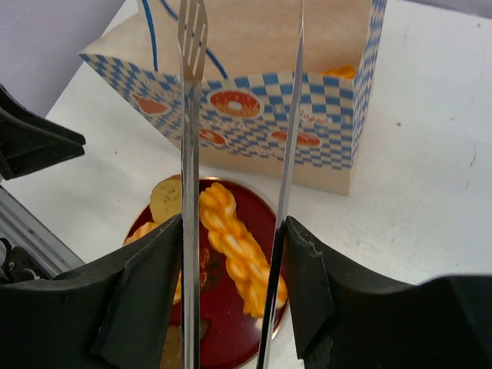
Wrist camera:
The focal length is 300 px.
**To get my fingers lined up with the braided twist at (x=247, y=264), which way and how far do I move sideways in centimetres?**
right: 0.7

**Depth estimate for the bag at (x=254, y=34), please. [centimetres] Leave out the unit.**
39.3

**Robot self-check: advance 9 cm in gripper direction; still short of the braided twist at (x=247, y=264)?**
Yes

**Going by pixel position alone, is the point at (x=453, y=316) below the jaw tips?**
Yes

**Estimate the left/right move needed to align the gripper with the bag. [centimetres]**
right: 1.4

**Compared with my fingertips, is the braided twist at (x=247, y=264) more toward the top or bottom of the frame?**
Bottom

